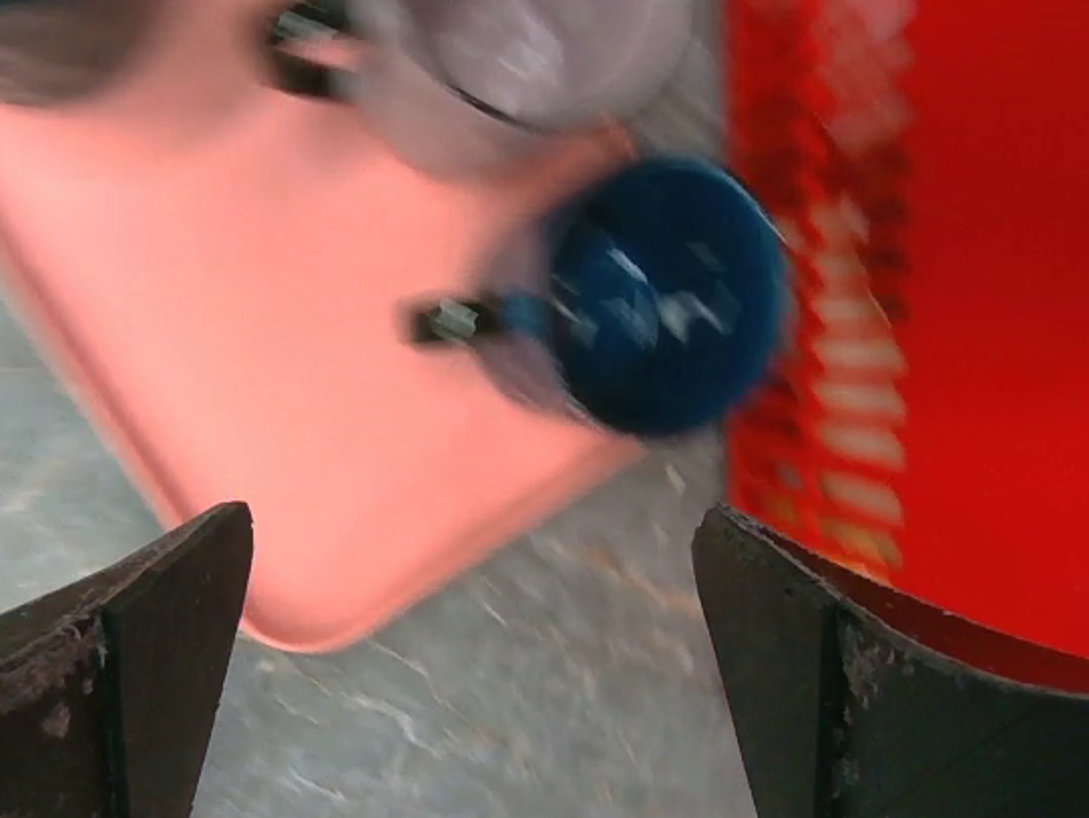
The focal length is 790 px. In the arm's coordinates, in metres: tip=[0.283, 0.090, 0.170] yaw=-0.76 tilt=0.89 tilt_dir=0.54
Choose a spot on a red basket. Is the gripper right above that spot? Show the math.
Red basket: at (929, 93)
Spot straight below the gripper: (342, 460)
Offset right in the image ~ 0.149 m
Offset up in the image ~ 0.110 m
Image right, in the arm's axes = (cos(yaw), sin(yaw)) = (cos(-0.76), sin(-0.76)) = (0.725, -0.689)
Image up, in the arm's axes = (-sin(yaw), cos(yaw)) = (0.689, 0.725)
Move = offset right * image right + offset up * image up = 0.149 * (0.725, -0.689) + 0.110 * (0.689, 0.725) = (0.184, -0.023) m
Goal = tip + move = (0.283, 0.090) + (0.184, -0.023) = (0.467, 0.067) m
Length of the move = sqrt(0.184**2 + (-0.023)**2) = 0.185 m
Lined up (within 0.02 m)? 0.185 >= 0.02, so no
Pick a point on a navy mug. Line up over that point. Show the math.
Navy mug: at (625, 314)
Spot straight below the gripper: (342, 460)
Offset right in the image ~ 0.113 m
Offset up in the image ~ 0.057 m
Image right, in the arm's axes = (cos(yaw), sin(yaw)) = (cos(-0.76), sin(-0.76)) = (0.725, -0.689)
Image up, in the arm's axes = (-sin(yaw), cos(yaw)) = (0.689, 0.725)
Move = offset right * image right + offset up * image up = 0.113 * (0.725, -0.689) + 0.057 * (0.689, 0.725) = (0.121, -0.037) m
Goal = tip + move = (0.283, 0.090) + (0.121, -0.037) = (0.404, 0.053) m
Length of the move = sqrt(0.121**2 + (-0.037)**2) = 0.127 m
Lined up before moving (within 0.02 m)? 0.127 >= 0.02, so no
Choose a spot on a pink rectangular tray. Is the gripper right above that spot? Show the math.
Pink rectangular tray: at (205, 240)
Spot straight below the gripper: (342, 460)
Offset right in the image ~ -0.048 m
Offset up in the image ~ 0.079 m
Image right, in the arm's axes = (cos(yaw), sin(yaw)) = (cos(-0.76), sin(-0.76)) = (0.725, -0.689)
Image up, in the arm's axes = (-sin(yaw), cos(yaw)) = (0.689, 0.725)
Move = offset right * image right + offset up * image up = -0.048 * (0.725, -0.689) + 0.079 * (0.689, 0.725) = (0.020, 0.090) m
Goal = tip + move = (0.283, 0.090) + (0.020, 0.090) = (0.303, 0.180) m
Length of the move = sqrt(0.020**2 + 0.090**2) = 0.092 m
Lined up (within 0.02 m)? 0.092 >= 0.02, so no
